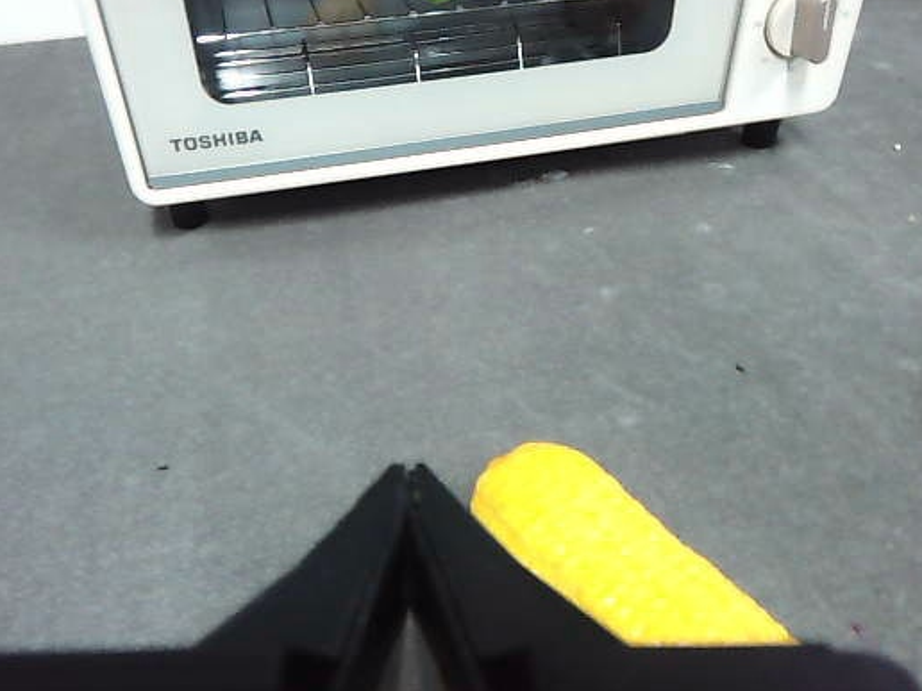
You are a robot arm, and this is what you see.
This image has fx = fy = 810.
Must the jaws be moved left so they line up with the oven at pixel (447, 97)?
no
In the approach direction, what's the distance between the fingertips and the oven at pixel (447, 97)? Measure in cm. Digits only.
29.5
